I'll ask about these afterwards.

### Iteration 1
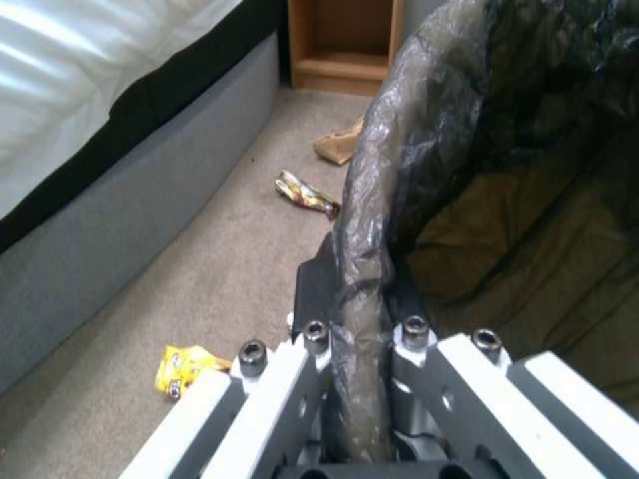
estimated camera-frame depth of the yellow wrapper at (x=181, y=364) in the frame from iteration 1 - 513 millimetres.
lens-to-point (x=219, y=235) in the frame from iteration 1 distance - 723 millimetres.

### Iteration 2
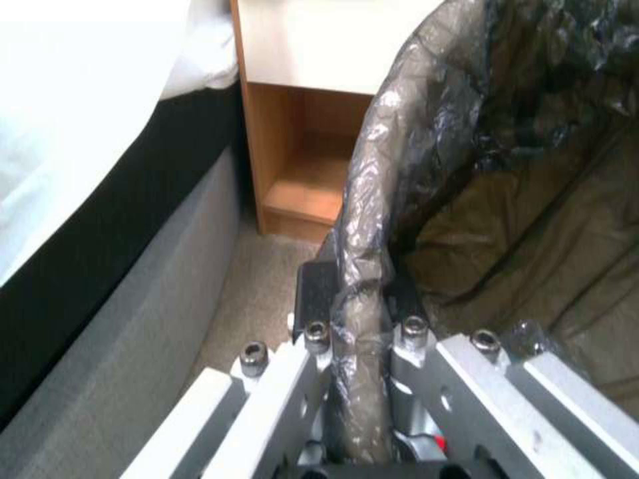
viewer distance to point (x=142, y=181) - 396 millimetres.
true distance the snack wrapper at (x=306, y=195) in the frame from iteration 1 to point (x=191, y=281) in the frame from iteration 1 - 308 millimetres.
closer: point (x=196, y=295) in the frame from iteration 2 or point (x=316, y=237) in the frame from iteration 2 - Point (x=196, y=295) in the frame from iteration 2.
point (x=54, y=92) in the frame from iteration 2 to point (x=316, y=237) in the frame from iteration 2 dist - 553 millimetres.
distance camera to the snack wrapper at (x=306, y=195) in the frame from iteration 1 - 798 millimetres.
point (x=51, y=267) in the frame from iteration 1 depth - 502 millimetres.
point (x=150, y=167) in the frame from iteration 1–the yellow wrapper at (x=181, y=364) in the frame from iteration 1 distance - 294 millimetres.
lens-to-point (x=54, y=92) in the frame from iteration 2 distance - 204 millimetres.
